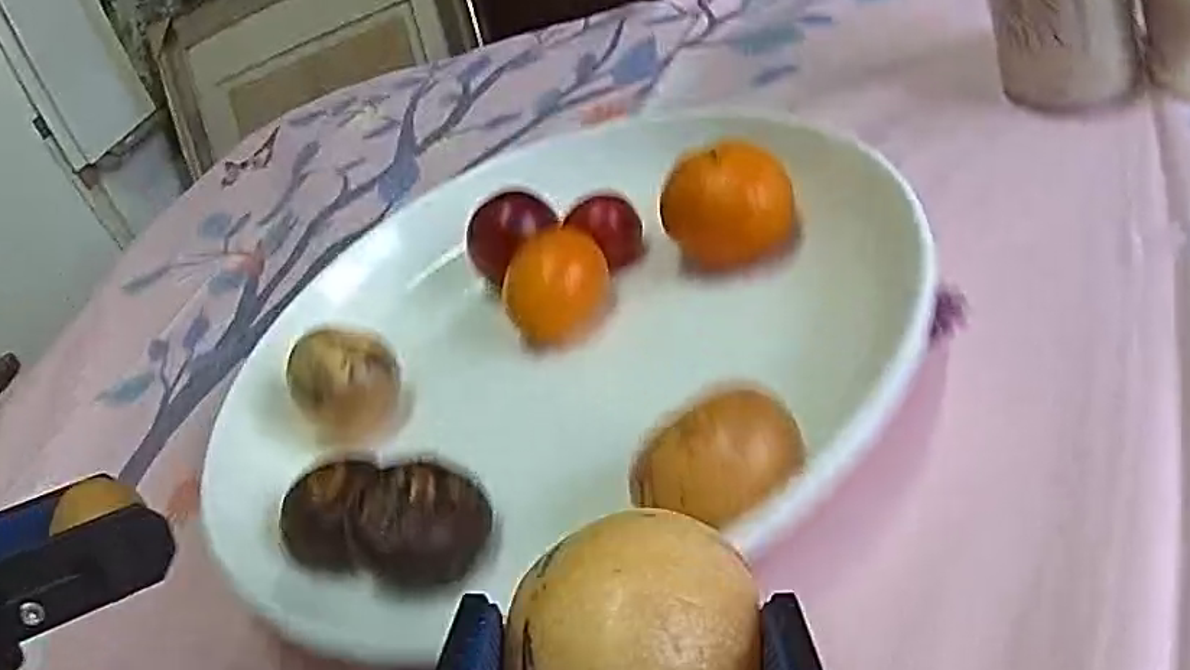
What horizontal direction, left or right, takes the orange fruit at [727, 202] to the red fruit at [519, 215] in this picture?
Answer: Left
In image coordinates, must the plate at [831, 327] move up or down to reach the orange fruit at [727, 202]?
Answer: Up
Which horizontal direction does the red fruit at [519, 215] take toward the plate at [831, 327] in this image, right or left?
Answer: Right
